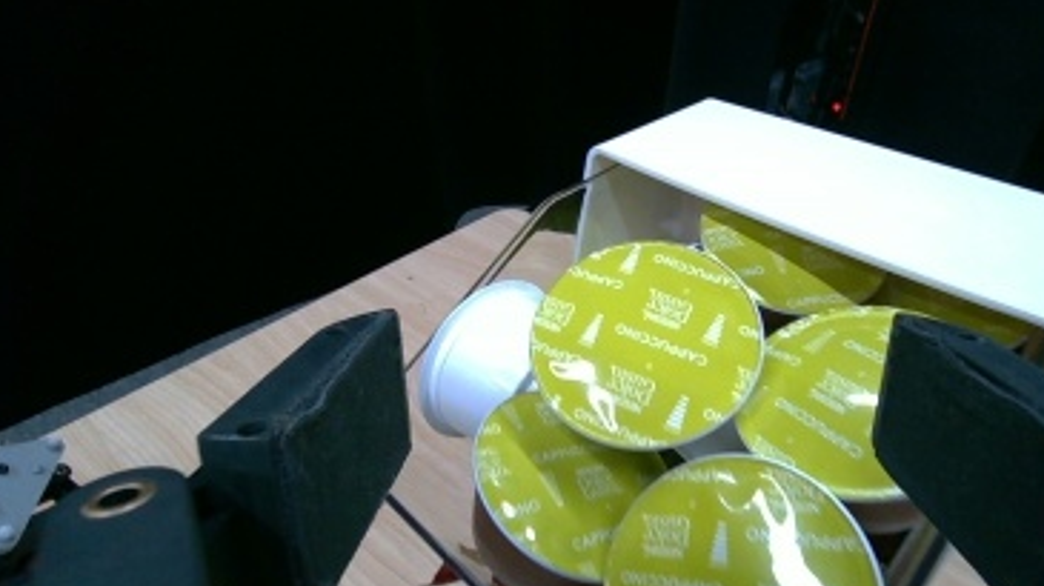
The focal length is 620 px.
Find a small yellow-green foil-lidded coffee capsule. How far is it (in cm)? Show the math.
Pixel: (647, 335)
Edges: (533, 344), (762, 344)
Apparent size = 762 - 533 = 229 px
Actual size ≈ 5.2 cm
Depth = focal length · actual size / apparent size = 620 · 5.2 / 229 = 14.1 cm
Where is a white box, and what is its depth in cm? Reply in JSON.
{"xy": [999, 244], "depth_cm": 15.1}
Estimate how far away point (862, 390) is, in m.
0.129
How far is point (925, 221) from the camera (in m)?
0.159
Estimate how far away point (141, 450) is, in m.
0.415
